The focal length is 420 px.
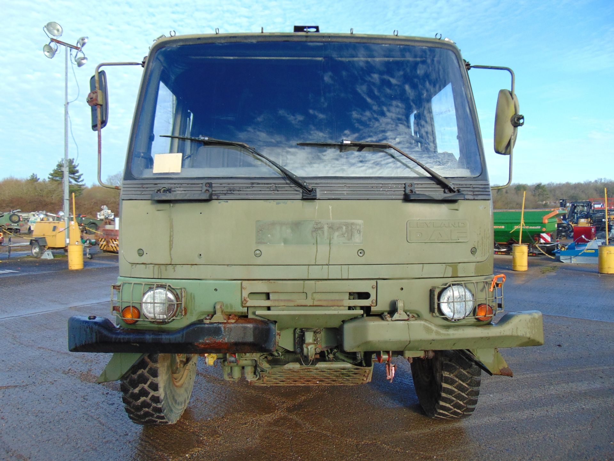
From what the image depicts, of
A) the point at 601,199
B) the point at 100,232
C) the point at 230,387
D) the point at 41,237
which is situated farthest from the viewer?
the point at 601,199

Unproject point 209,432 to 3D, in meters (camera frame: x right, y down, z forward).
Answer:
(-0.74, 1.53, 3.15)

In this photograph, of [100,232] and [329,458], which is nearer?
[329,458]

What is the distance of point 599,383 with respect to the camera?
161 inches

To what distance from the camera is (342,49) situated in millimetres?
2848

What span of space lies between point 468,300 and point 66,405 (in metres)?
3.47

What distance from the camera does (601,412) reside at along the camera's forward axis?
136 inches

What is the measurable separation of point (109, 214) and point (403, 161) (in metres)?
25.2

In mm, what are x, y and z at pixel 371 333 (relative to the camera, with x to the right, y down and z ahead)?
(371, 592, 2395)

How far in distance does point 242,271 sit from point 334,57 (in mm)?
1571

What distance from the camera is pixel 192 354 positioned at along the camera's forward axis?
294cm

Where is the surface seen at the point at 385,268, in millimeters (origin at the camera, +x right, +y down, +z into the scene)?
(487, 238, 2590)

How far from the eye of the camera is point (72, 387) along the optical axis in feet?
13.3

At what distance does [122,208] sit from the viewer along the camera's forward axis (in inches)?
103

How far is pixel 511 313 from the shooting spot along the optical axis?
2576mm

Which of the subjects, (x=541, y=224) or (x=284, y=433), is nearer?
(x=284, y=433)

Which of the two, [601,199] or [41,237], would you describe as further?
[601,199]

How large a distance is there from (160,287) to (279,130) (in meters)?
1.25

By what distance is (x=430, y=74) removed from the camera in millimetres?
2924

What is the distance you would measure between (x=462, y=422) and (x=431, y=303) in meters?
1.37

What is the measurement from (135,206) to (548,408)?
3668 millimetres

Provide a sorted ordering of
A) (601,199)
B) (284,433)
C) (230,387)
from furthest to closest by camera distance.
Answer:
(601,199) → (230,387) → (284,433)

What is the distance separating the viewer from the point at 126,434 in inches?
123
